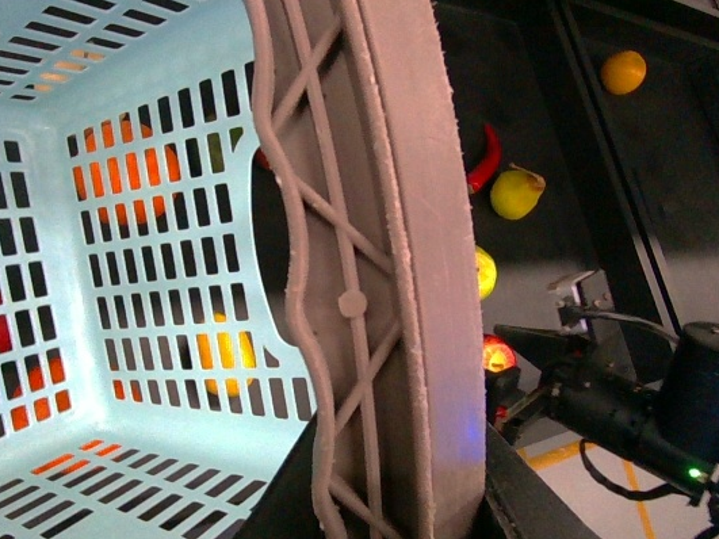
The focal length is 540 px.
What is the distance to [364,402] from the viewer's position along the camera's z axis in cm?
6.8

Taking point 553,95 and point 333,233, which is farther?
point 553,95

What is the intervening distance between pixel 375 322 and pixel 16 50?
0.270 meters

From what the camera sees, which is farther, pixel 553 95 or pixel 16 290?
pixel 553 95

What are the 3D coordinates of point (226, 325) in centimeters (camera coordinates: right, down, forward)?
(-7.3, 3.1, 29.6)

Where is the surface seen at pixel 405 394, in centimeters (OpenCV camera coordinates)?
(0.6, 1.6, 6.7)

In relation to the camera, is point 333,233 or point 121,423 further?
point 121,423

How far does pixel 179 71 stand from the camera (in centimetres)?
28.0

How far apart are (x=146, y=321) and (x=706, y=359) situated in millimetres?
335

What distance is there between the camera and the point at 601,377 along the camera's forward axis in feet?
1.288

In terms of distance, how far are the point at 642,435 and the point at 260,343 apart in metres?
0.261

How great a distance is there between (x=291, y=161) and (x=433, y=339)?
0.097 feet

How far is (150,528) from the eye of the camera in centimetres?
24.6

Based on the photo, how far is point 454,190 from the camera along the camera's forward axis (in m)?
0.071

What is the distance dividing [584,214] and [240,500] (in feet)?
2.750

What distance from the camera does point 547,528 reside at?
0.065 metres

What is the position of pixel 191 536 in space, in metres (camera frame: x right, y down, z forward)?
(-0.077, 0.123, 0.240)

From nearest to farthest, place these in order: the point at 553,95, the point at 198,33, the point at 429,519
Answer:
the point at 429,519 → the point at 198,33 → the point at 553,95

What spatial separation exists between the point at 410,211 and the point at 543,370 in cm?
38.1

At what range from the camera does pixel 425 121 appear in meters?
0.069

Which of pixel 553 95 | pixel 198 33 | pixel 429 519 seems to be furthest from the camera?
pixel 553 95

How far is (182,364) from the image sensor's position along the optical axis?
1.030 feet

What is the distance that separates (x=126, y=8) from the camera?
0.788 ft
